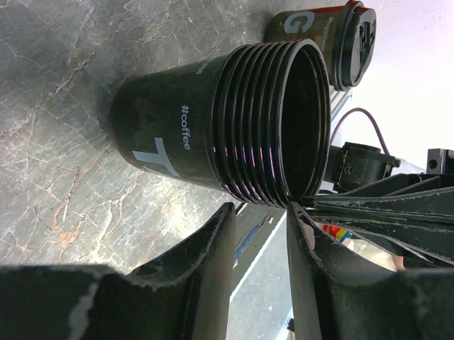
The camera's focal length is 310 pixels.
Where along the depth axis is the black cup located at (221, 119), counting from the camera? (Unit: millimetres) Leave out the unit. 140
Before I do anything, I need to know how wide the black cup located at (221, 119) is. (Unit: millimetres) Leave out the unit. 67
Estimate the actual length of the black cup located at (221, 119). (Unit: millimetres) Leave out the unit. 137
